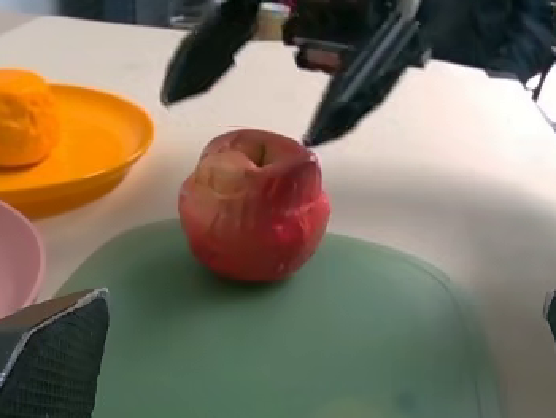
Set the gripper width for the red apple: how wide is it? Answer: 0.070 m.
